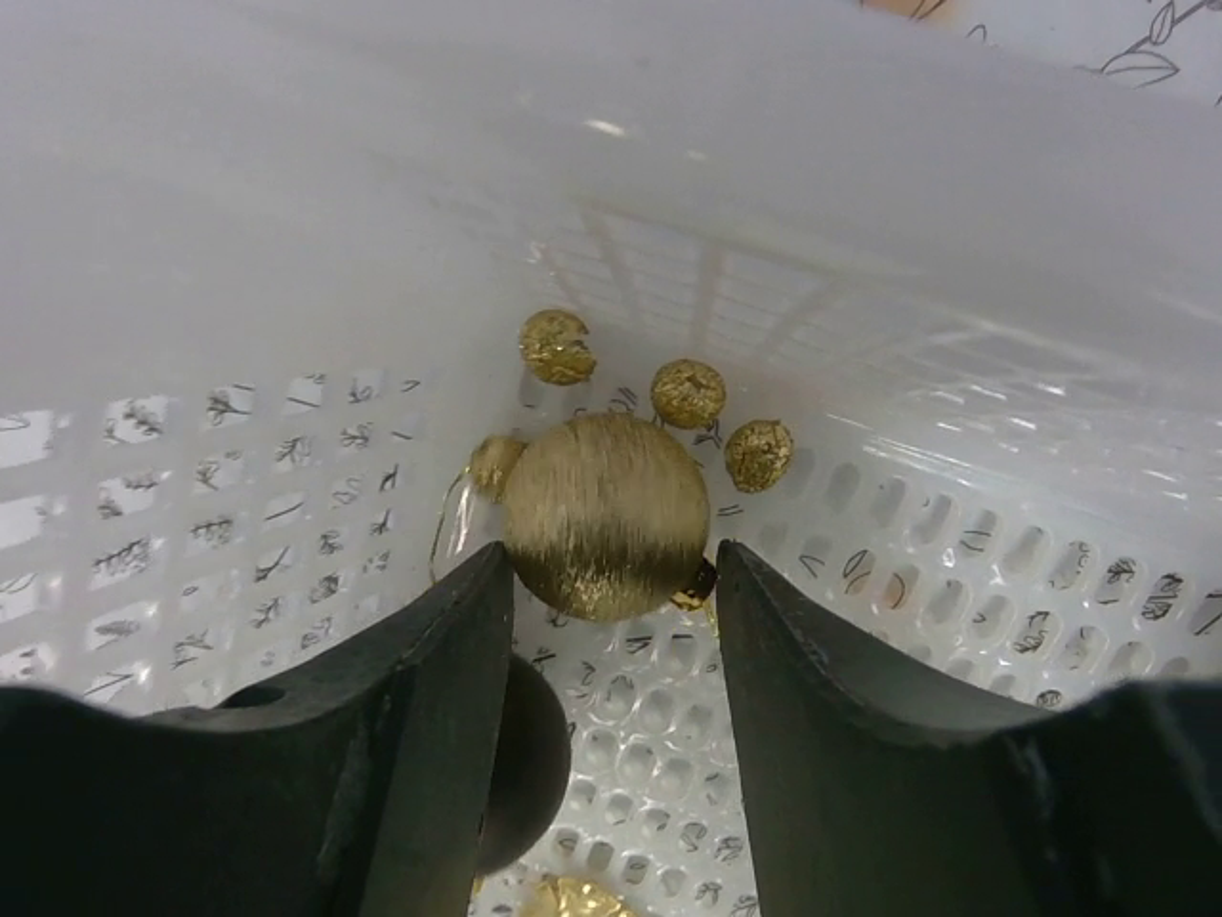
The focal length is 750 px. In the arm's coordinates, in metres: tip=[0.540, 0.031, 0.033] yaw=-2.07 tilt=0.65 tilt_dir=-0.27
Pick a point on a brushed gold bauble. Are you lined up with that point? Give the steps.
Brushed gold bauble: pixel (602, 518)
Going straight down, the gripper lands at: (609, 564)
Error right in the picture ≈ 0.002 m
Error up in the picture ≈ 0.015 m
Picture right, in the arm's axes = (cos(yaw), sin(yaw)) = (cos(-2.07), sin(-2.07)) = (-0.479, -0.878)
Picture up, in the arm's axes = (-sin(yaw), cos(yaw)) = (0.878, -0.479)
Move = error right × picture right + error up × picture up = 0.002 × (-0.479, -0.878) + 0.015 × (0.878, -0.479) = (0.012, -0.009) m
Goal = tip + move = (0.540, 0.031) + (0.012, -0.009) = (0.552, 0.022) m
Length of the move = √(0.012² + (-0.009)²) = 0.015 m
Lined up (within 0.02 m)? 0.015 < 0.02, so yes
